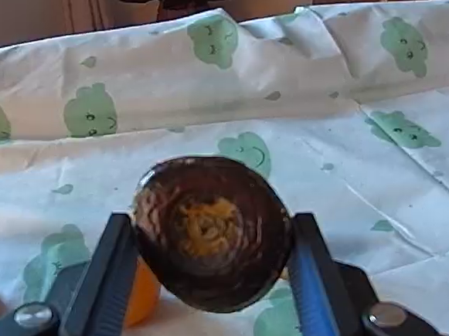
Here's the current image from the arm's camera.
Planning a pinch grasp: is the dark brown round fruit narrower than the 90 mm finger gap? True or false?
True
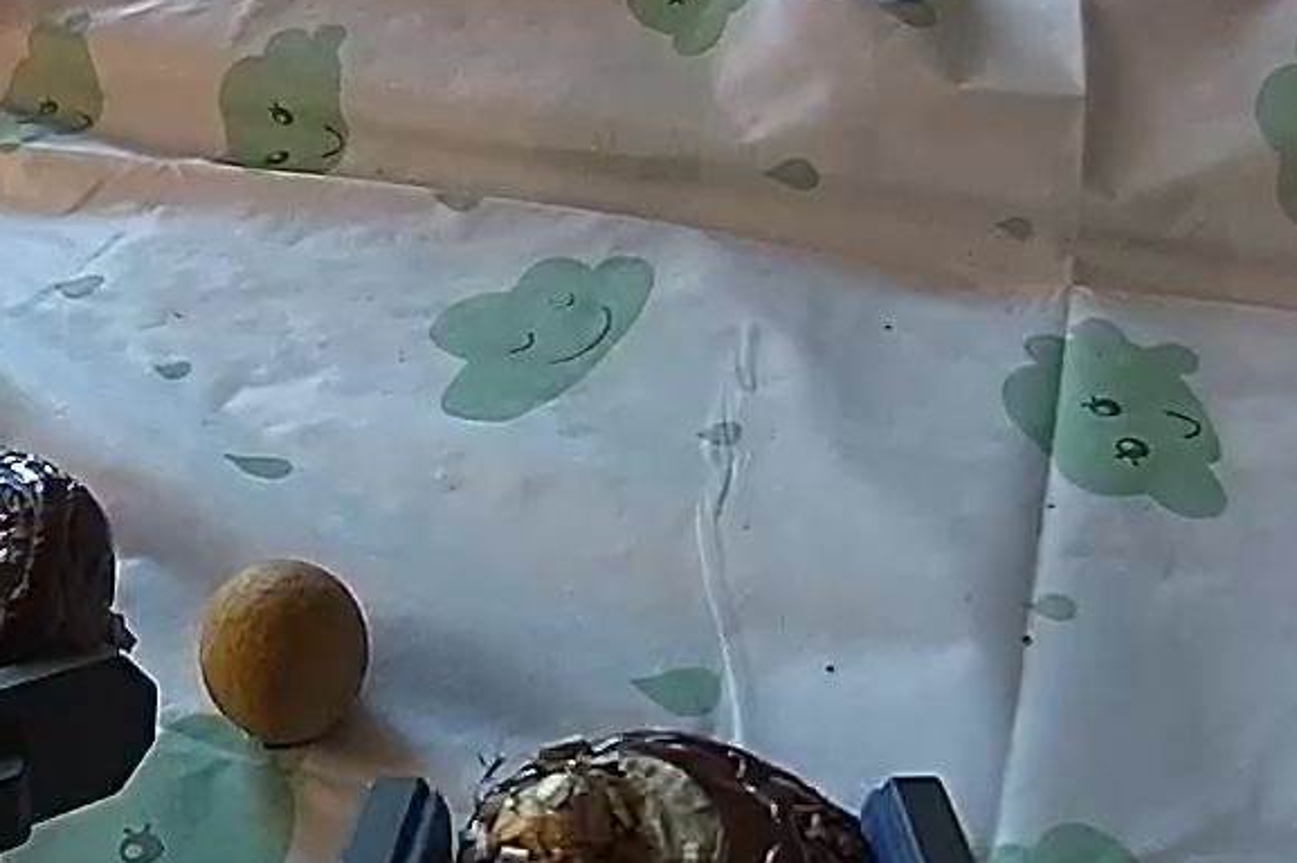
Planning a pinch grasp: is the small brownish fruit narrower than the 60 mm finger gap? True or false?
True
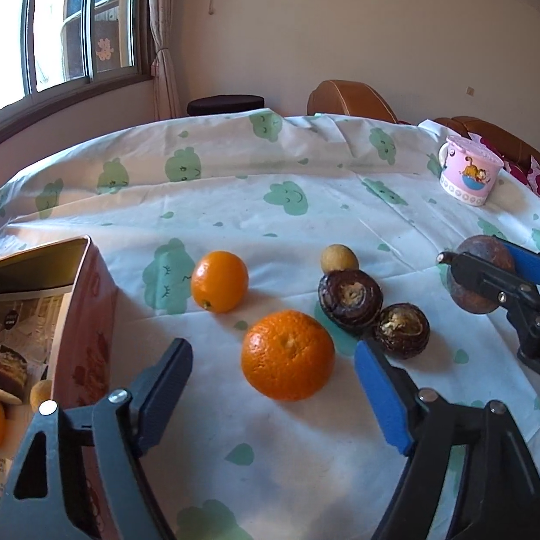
Planning a pinch grasp: is the smaller smooth orange located at (219, 281) narrower than the 20 mm finger gap? True or false?
False
